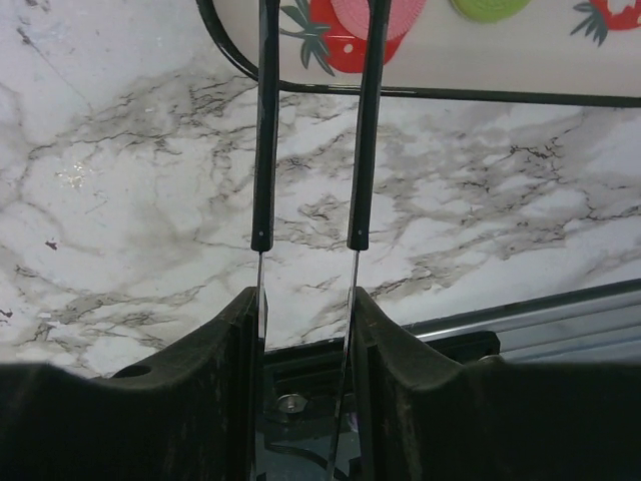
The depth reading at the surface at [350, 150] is 23 cm.
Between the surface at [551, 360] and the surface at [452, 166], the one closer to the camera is the surface at [452, 166].
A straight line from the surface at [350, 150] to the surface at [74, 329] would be 24 cm long.
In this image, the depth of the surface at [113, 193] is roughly 23 cm.
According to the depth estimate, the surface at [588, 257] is 30 cm from the camera.
